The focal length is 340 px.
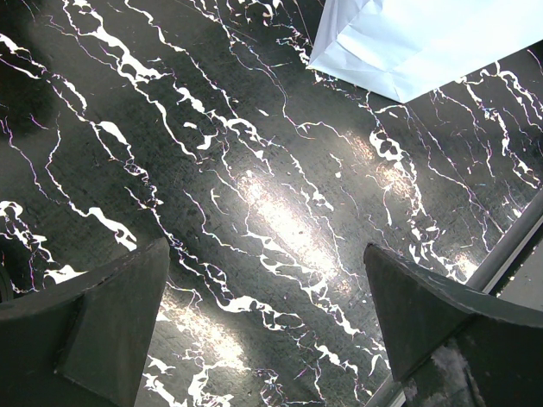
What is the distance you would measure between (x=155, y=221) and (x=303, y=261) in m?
0.143

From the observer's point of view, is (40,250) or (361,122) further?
(361,122)

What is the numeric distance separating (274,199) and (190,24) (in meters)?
0.176

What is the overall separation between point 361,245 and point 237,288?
0.133m

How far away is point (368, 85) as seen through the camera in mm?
335

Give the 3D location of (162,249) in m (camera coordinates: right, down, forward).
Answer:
(-0.046, 0.019, 0.141)

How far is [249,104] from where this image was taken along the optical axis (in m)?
0.316

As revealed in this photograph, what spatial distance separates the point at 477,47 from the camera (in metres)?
0.245

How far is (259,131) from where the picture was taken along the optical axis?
319 millimetres

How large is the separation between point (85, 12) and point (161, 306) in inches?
10.16

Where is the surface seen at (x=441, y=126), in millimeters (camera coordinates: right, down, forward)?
(189, -86, 371)

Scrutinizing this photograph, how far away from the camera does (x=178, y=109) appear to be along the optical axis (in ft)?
0.983

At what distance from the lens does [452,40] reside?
0.776 feet

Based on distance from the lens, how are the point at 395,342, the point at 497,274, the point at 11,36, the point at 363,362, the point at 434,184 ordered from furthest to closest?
the point at 497,274 → the point at 434,184 → the point at 363,362 → the point at 11,36 → the point at 395,342

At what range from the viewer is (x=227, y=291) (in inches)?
12.19

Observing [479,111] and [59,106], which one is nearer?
[59,106]

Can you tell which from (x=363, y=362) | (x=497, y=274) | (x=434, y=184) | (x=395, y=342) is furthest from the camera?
(x=497, y=274)

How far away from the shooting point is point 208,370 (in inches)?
11.99

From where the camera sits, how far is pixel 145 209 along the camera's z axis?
0.958 feet

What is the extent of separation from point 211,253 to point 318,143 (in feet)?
0.485

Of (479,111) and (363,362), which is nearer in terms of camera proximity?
(363,362)

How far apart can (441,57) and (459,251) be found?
8.65 inches

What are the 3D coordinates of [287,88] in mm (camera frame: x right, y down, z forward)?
(16, -111, 326)
